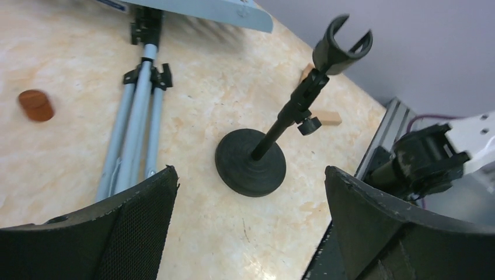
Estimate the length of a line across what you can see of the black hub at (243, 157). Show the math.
Physical size ≈ 11.0 cm
Edge pixels: (222, 140), (278, 186)
Size in pixels = sqrt((278 - 222)^2 + (186 - 140)^2) = 72 px
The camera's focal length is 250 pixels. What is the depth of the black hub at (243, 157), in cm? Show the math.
Distance from the camera = focal length * physical size / size in pixels = 250 * 11.0 / 72 = 38.2 cm
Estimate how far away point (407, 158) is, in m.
0.361
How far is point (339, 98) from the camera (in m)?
0.572
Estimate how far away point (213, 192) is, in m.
0.349
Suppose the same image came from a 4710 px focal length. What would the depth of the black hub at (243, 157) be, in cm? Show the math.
Distance from the camera = focal length * physical size / size in pixels = 4710 * 11.0 / 72 = 719.6 cm
